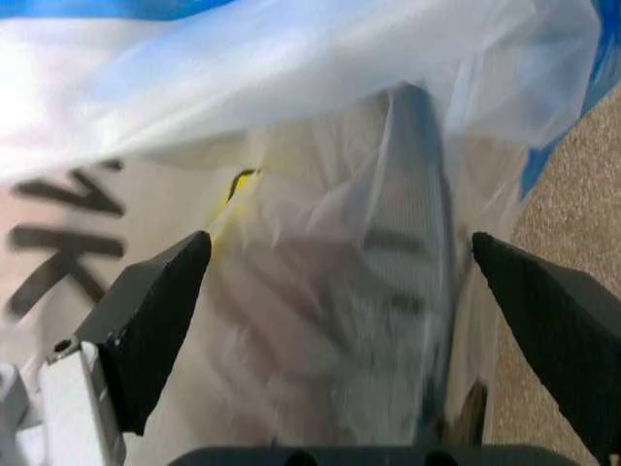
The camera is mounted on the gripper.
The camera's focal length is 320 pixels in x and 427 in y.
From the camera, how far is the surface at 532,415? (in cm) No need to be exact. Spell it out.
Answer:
twenty-six centimetres
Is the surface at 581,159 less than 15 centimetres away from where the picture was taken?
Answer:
no
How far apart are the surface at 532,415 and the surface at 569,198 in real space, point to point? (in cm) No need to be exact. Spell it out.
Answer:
fifteen centimetres
